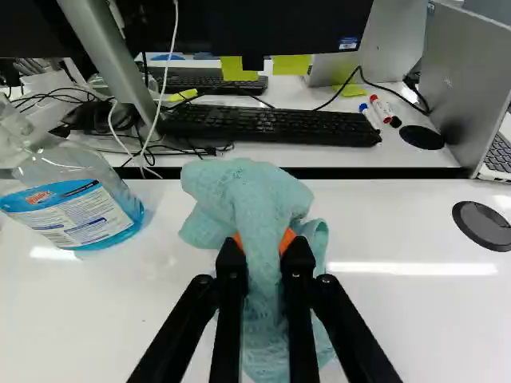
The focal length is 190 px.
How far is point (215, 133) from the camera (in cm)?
38.5
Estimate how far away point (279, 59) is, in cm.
38.0
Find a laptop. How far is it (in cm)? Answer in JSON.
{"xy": [465, 77], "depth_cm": 30.8}
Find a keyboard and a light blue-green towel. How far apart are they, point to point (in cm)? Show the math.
Keyboard: pixel (192, 120), depth ≈ 40.0 cm
Light blue-green towel: pixel (247, 197), depth ≈ 13.0 cm
Difference in the image plane ≈ 21.5 cm
Depth difference = 40.0 − 13.0 = 27.0 cm
Distance = √(difference in the image plane² + depth difference²) = √(21.5² + 27.0²) = 34.5 cm
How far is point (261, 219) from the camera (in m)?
0.13
